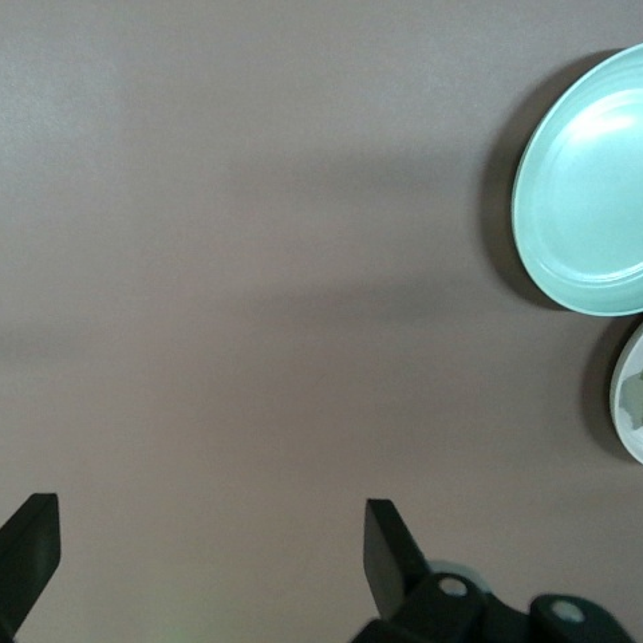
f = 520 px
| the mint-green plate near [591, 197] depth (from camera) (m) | 0.400 |
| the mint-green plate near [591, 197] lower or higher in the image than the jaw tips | higher |
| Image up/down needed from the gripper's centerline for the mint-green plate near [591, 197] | up |
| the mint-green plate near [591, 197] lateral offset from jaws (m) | 0.279 to the right |
